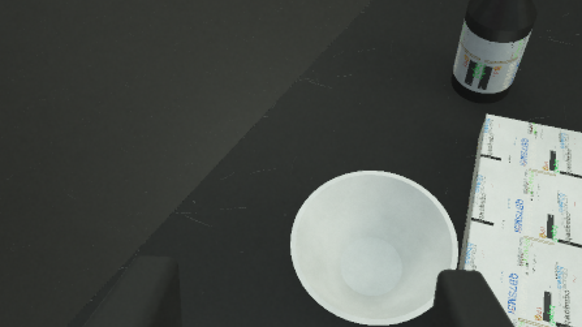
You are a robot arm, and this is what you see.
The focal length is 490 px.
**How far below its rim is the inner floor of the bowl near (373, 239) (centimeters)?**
4.4 centimeters

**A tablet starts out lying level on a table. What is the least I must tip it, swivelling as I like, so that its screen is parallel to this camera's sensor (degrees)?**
35 deg

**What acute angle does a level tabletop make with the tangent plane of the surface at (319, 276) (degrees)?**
55 deg

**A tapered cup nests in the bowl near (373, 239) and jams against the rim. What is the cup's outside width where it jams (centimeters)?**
10.8 centimeters

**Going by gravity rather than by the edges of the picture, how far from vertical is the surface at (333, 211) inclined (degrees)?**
35 deg

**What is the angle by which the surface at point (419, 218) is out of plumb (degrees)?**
35 deg

